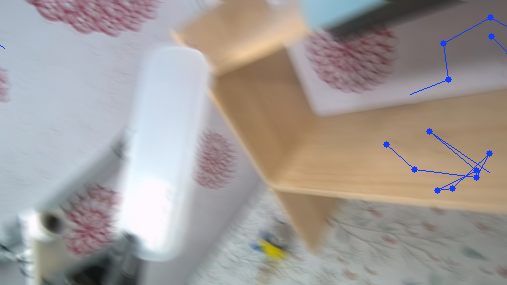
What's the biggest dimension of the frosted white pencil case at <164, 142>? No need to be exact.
22 cm
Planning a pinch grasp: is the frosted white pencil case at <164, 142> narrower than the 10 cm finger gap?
Yes
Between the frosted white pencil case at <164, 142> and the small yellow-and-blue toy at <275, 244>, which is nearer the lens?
The frosted white pencil case
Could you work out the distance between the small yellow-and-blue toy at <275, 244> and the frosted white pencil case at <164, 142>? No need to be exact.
39 cm
